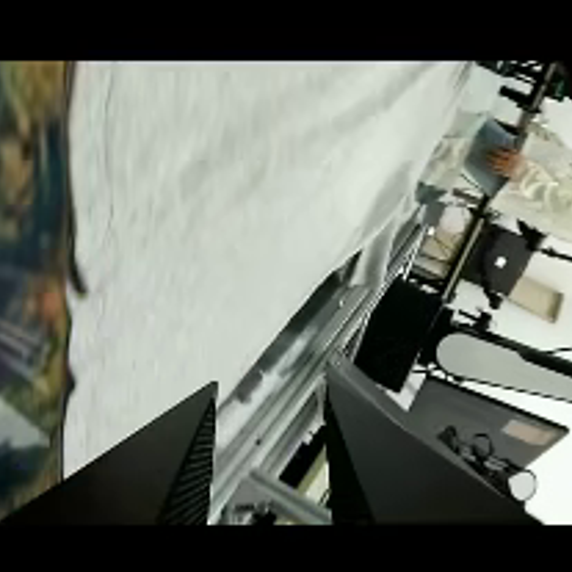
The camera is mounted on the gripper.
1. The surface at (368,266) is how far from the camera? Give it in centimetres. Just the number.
68.5
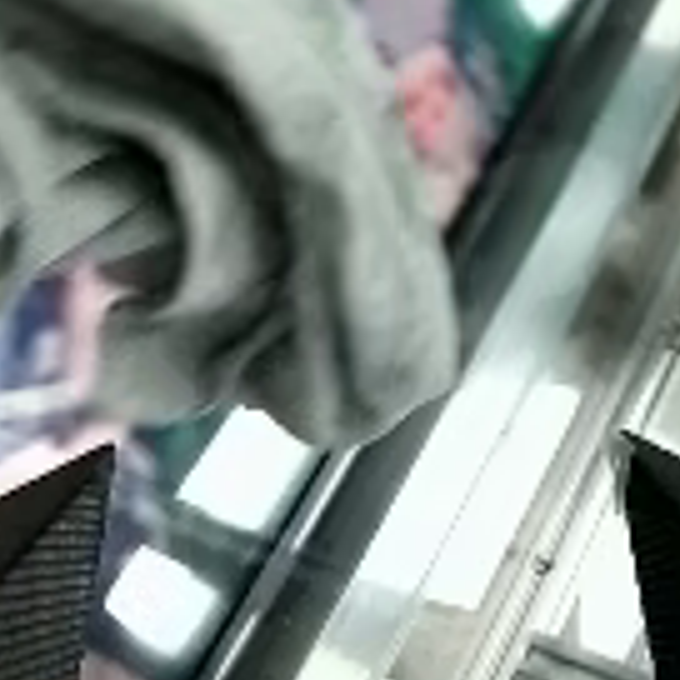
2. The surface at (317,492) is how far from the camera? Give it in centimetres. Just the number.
45.6
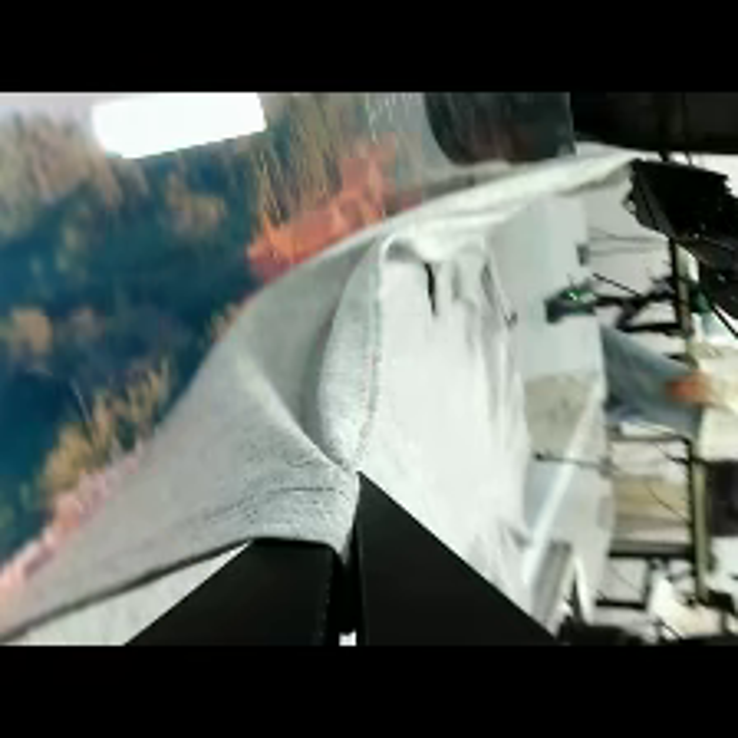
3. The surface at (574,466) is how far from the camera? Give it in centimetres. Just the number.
102.9
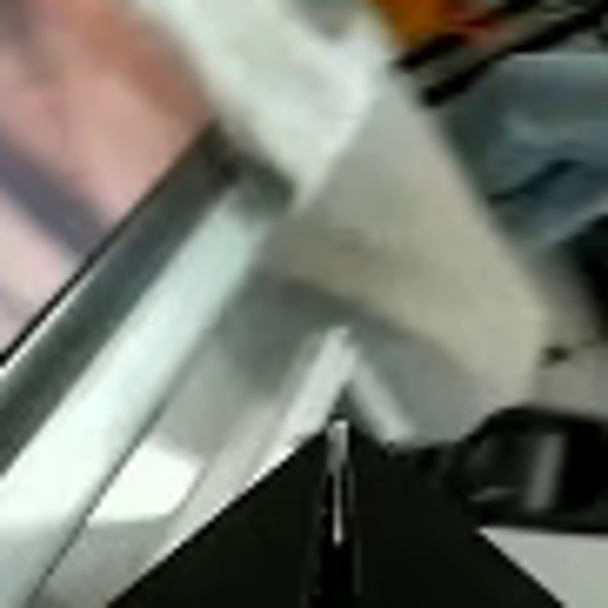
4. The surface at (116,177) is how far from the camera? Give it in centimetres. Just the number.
78.5
